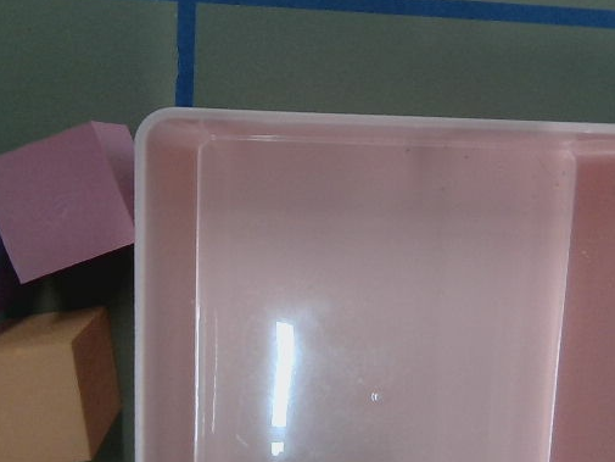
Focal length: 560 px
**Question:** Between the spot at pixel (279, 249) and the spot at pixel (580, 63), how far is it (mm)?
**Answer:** 204

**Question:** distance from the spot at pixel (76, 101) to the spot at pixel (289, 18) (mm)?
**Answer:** 126

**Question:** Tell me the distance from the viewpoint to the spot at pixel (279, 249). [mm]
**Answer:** 325

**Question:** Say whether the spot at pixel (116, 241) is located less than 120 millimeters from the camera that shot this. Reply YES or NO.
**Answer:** NO

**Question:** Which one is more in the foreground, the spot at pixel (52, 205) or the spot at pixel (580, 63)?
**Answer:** spot at pixel (52, 205)

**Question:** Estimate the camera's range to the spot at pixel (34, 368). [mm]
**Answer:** 273

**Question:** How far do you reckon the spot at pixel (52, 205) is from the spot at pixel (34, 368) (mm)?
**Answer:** 81

